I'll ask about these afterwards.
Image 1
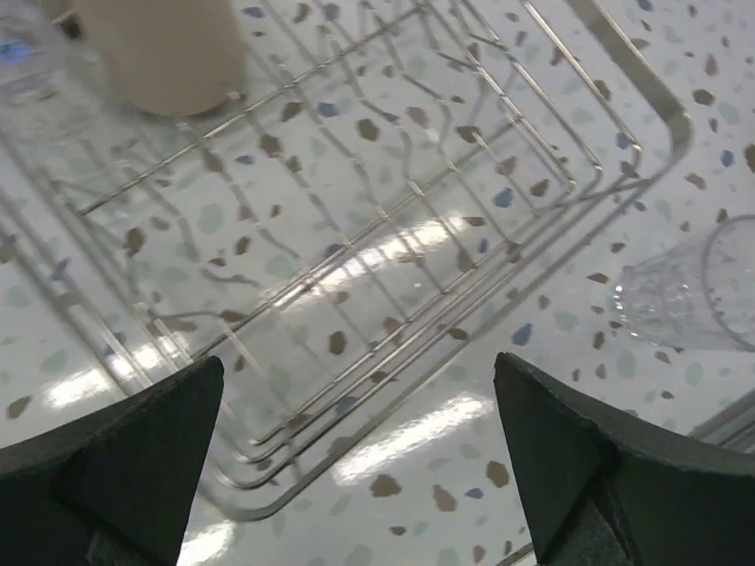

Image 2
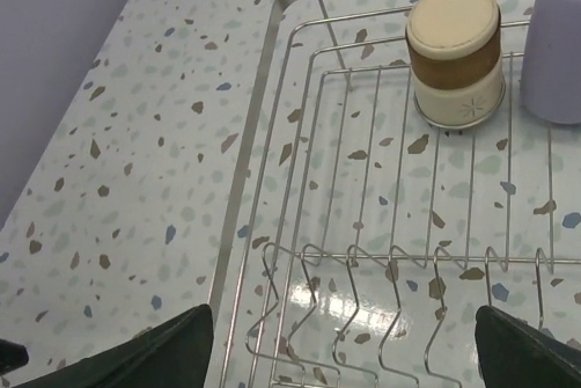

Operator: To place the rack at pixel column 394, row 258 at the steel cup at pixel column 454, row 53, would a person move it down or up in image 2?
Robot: Up.
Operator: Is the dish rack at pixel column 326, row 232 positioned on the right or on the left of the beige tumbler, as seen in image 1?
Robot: Right.
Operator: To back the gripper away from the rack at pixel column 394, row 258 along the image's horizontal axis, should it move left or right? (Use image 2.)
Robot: Left.
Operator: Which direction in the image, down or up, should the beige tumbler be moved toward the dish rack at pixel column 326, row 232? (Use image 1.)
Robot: Down.
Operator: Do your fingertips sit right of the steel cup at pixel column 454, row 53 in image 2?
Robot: No.
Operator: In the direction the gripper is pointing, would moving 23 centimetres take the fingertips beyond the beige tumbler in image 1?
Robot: Yes.
